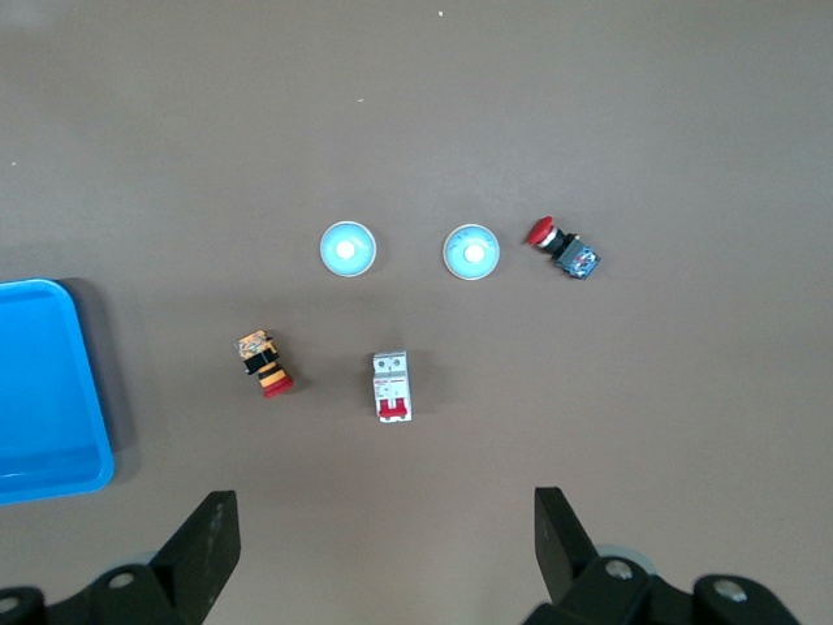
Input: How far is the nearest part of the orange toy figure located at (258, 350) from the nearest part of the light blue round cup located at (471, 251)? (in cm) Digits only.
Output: 22
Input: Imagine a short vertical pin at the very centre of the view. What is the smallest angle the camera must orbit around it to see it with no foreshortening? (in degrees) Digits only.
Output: 81
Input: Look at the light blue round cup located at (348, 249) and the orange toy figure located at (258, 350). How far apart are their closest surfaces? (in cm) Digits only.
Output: 11
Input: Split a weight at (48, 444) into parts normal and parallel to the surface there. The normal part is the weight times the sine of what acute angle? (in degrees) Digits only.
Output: 89
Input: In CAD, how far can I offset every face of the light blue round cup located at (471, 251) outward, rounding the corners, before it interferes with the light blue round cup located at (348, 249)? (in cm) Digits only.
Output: 8
